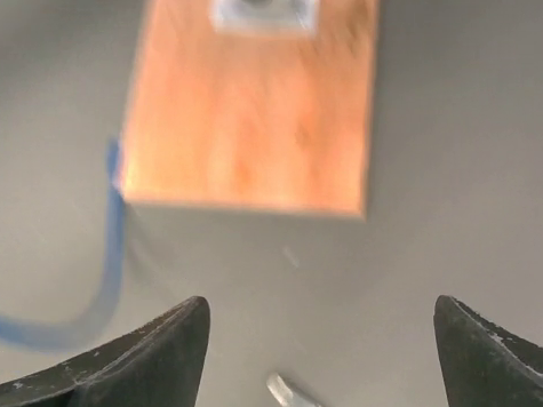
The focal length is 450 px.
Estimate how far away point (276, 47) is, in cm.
42.5
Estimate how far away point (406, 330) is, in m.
0.391
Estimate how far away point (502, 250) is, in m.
0.400
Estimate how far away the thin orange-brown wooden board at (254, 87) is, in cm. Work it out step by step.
Actual size ≈ 22.5 cm
Endpoints: (135, 80), (370, 94)
Size in pixels = √((370 − 135)² + (94 − 80)²) = 235 px
Distance from the camera = focal length × actual size ÷ size in pixels = 450 × 22.5 ÷ 235 = 43.1 cm
